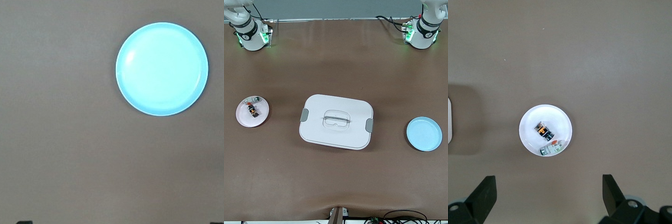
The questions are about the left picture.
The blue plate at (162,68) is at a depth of 24.0 in.
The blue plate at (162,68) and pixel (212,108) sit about 5.3 in from each other.
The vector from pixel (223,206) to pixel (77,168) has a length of 13.3 in.
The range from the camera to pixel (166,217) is 25.7 in.
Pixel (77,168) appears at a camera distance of 26.4 in.
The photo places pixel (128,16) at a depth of 24.1 in.
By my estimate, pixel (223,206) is 24.8 in from the camera.
